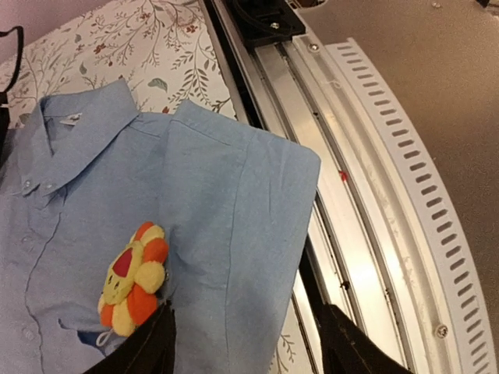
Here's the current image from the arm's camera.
Give the along-axis distance from the fingertip plane to the light blue button-up cotton shirt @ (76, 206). Answer: Approx. 10.6 cm
Is the light blue button-up cotton shirt left or right of the robot hand? Answer: Left
